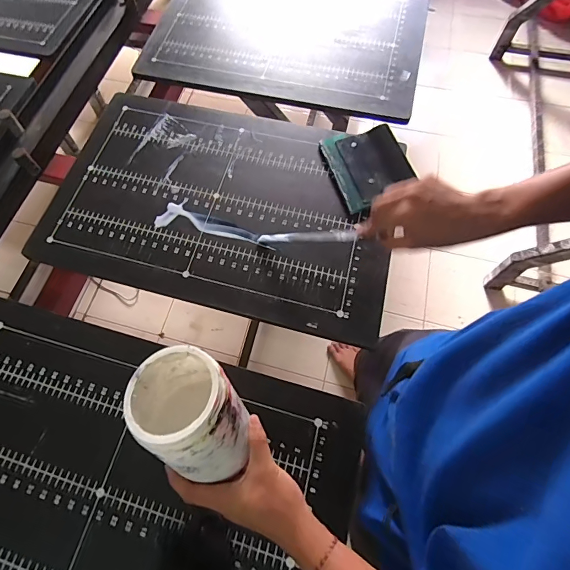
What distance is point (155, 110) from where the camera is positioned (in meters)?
0.787

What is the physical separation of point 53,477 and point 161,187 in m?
0.479

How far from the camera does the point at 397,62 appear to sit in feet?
2.885

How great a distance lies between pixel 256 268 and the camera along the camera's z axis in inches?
25.91

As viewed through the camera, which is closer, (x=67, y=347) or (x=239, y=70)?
(x=67, y=347)

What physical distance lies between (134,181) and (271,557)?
617 mm

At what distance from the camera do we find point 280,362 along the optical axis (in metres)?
1.509

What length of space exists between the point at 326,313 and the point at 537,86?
94.04 inches

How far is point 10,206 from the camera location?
2.239 feet

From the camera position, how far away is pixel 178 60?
0.862 meters

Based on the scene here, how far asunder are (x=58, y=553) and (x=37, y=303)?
1.358 ft

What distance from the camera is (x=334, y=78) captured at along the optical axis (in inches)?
33.47

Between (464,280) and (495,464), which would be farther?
(464,280)

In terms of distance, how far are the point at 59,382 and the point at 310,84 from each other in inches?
29.01

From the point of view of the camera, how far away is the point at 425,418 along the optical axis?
42.8 centimetres

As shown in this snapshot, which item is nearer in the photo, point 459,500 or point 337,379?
point 459,500

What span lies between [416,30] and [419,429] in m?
0.912

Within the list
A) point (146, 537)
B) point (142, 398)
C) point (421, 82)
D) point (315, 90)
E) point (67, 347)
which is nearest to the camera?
point (142, 398)

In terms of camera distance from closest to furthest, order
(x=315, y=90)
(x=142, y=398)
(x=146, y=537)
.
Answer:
(x=142, y=398)
(x=146, y=537)
(x=315, y=90)

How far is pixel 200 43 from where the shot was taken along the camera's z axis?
875mm

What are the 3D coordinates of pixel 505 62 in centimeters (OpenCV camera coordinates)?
(120.5, -123.9, 228.3)

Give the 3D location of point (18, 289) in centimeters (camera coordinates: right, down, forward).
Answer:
(-113.7, 1.8, 161.7)

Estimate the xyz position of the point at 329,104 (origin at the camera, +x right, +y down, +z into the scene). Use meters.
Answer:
(0.090, -0.375, 0.820)
